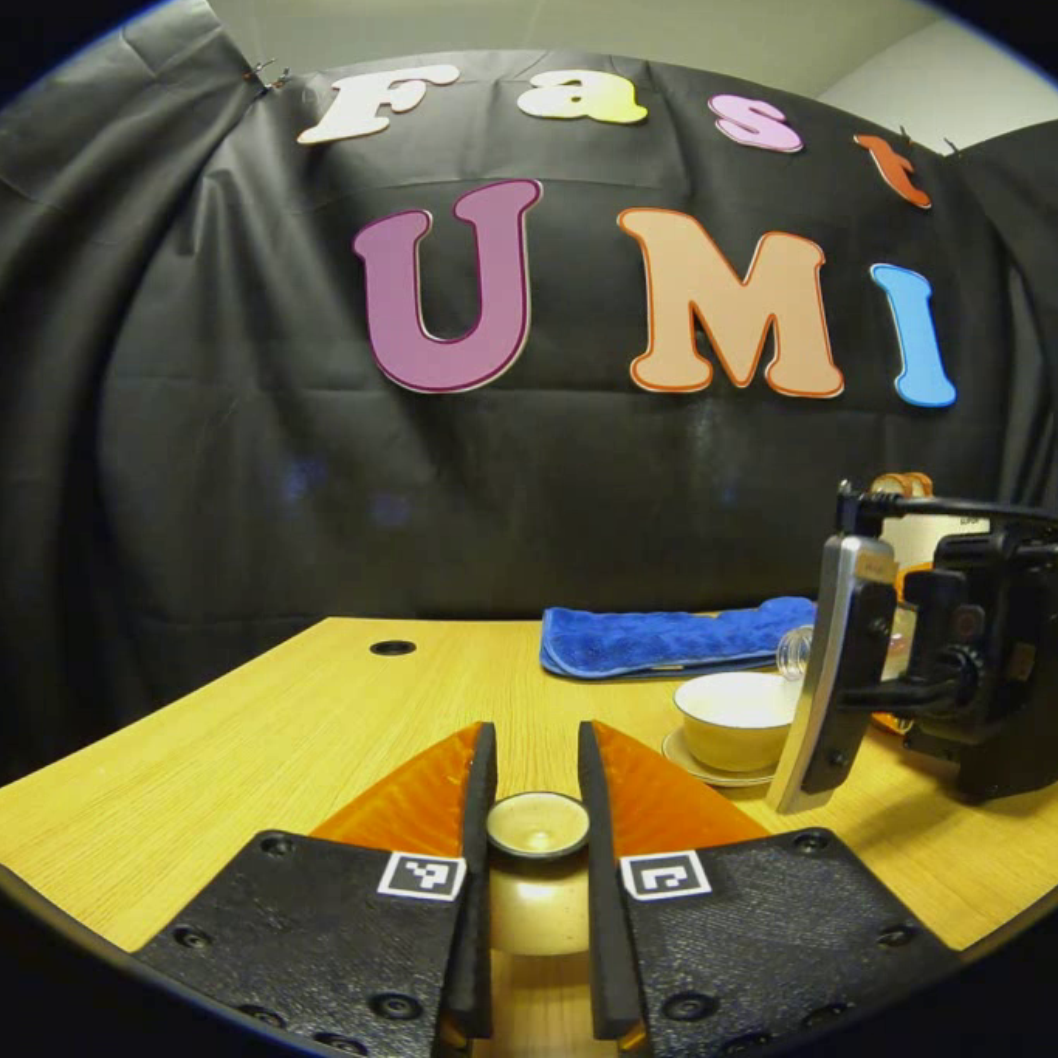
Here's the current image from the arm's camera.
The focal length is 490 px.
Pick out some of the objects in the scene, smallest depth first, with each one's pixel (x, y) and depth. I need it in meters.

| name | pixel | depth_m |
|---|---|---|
| white bowl | [731, 721] | 0.218 |
| blue towel | [580, 645] | 0.437 |
| colorful wall letter | [688, 278] | 0.555 |
| colorful wall letter | [922, 380] | 0.586 |
| colorful wall letter | [403, 349] | 0.595 |

